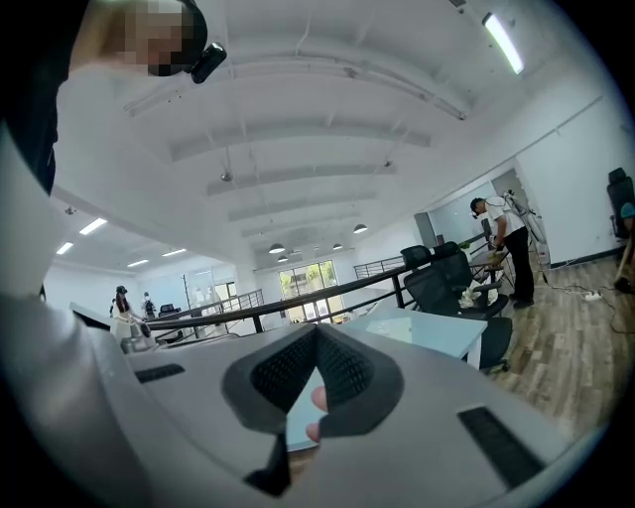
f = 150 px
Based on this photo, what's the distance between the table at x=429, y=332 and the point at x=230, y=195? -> 4.52 m
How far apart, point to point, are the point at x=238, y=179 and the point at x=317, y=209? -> 3.13 m
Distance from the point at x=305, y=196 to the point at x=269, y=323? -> 6.14 m
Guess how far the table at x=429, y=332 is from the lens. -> 0.58 m
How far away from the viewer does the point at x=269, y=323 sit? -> 6.76 m
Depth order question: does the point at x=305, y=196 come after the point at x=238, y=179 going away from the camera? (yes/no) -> Yes
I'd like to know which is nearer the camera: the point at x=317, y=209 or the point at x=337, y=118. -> The point at x=337, y=118
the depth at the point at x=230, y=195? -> 3.54 m
